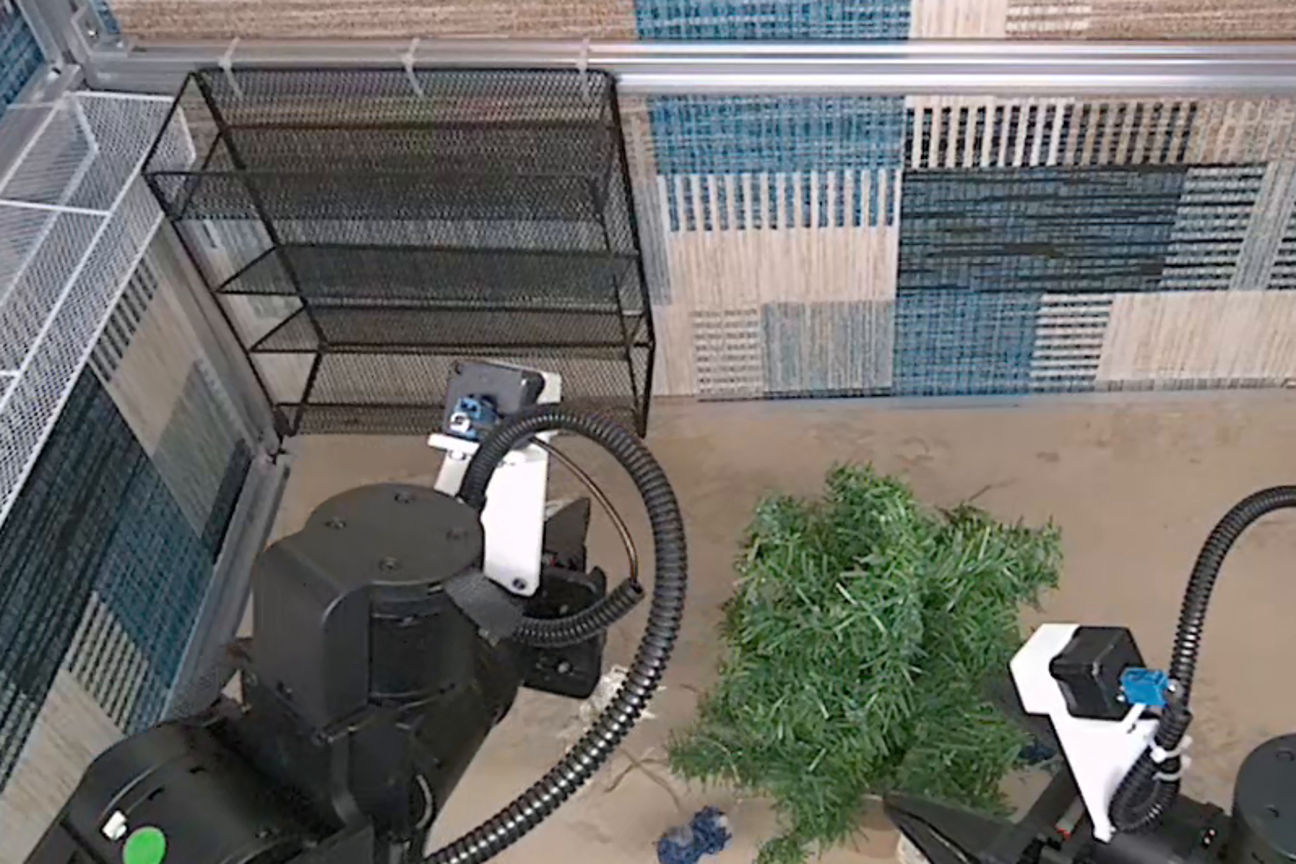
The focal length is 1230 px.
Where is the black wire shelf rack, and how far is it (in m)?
(388, 250), 1.131 m
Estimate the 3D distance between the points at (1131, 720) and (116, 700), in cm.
86.6
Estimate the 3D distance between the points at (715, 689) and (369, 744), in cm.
33.2
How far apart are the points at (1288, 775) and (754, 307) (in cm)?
81.3
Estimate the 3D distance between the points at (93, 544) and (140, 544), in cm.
7.1
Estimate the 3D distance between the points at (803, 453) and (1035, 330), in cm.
26.2
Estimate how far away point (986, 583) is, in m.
0.714
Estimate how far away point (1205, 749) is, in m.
0.996
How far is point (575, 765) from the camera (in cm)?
36.0
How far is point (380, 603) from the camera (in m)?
0.386
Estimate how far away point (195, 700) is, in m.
0.425
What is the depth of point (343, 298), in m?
1.162
